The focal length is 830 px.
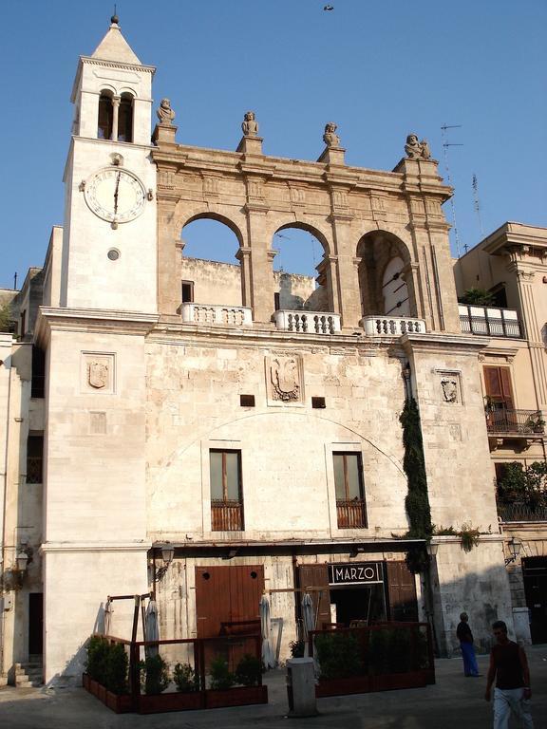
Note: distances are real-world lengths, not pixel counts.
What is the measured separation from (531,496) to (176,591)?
12.9 metres

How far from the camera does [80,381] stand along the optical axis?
22531 mm

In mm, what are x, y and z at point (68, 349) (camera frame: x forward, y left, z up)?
(22688, 5615, 404)

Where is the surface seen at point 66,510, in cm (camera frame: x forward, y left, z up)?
(2131, 535, -376)

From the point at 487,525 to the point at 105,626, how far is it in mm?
11947

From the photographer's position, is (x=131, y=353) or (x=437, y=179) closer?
(x=131, y=353)

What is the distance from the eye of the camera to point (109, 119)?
27328mm

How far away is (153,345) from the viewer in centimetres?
2408

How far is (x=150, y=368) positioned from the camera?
23.9 m

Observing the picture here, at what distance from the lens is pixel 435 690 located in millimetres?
17062

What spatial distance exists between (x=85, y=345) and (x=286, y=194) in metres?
9.50

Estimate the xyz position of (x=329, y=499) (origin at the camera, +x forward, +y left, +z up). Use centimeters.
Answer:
(2453, -165, -402)

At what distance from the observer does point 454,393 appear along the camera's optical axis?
26.6 metres

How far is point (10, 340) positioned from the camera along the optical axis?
2411 centimetres

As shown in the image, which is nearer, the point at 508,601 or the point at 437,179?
the point at 508,601

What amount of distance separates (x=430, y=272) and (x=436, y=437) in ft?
20.7

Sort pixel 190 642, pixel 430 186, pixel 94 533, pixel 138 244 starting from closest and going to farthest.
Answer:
pixel 190 642, pixel 94 533, pixel 138 244, pixel 430 186

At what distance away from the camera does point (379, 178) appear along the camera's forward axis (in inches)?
1158

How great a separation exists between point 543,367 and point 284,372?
11.7 m

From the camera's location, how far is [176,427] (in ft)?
77.5

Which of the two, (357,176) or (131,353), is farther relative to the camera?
(357,176)

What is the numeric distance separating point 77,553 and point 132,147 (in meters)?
12.7

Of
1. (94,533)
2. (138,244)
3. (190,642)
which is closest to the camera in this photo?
(190,642)
